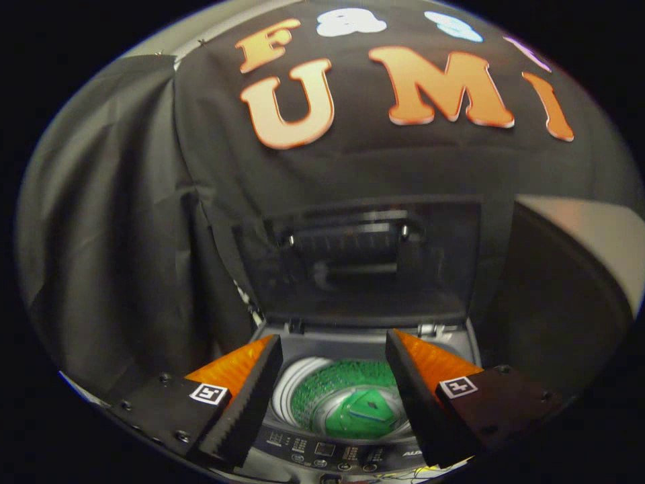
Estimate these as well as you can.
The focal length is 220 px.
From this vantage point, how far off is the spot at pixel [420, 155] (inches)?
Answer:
18.5 in
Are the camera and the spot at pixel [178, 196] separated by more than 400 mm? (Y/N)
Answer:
Y
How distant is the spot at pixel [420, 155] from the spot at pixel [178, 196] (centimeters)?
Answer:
71.5 cm
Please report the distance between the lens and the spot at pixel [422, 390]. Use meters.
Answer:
0.068 m
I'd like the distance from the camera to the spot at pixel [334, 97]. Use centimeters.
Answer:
46.5 cm
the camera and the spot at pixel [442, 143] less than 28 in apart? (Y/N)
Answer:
Y
